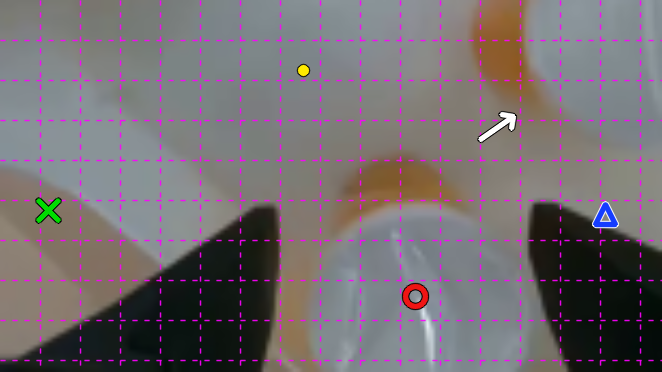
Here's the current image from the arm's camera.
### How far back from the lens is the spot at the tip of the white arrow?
174mm

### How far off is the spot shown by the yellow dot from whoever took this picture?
172mm

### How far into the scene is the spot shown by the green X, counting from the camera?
186mm

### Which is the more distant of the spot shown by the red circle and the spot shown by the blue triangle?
the spot shown by the blue triangle

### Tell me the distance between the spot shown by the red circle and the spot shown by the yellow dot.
85mm

